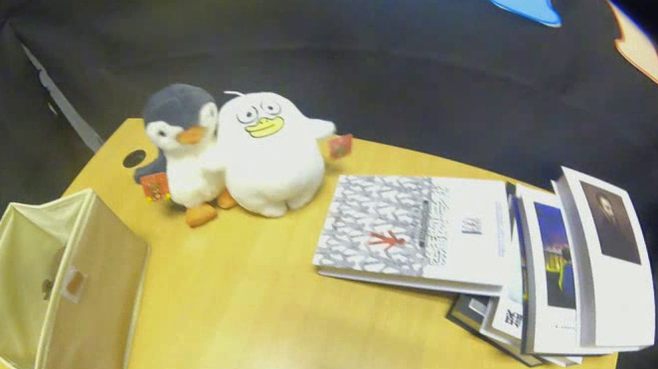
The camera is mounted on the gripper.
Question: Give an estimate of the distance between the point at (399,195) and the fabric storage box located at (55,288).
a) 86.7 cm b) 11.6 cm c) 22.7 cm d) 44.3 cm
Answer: d

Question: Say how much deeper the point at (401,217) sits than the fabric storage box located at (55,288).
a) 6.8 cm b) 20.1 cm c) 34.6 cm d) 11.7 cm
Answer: b

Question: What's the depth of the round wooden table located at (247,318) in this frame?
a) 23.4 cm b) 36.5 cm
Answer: b

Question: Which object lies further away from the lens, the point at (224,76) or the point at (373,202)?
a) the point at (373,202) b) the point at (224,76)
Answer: b

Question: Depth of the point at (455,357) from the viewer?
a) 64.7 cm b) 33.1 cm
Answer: b

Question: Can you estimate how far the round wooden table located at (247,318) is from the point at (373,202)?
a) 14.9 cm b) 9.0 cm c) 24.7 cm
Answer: c

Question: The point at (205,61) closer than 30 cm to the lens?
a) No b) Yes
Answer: a

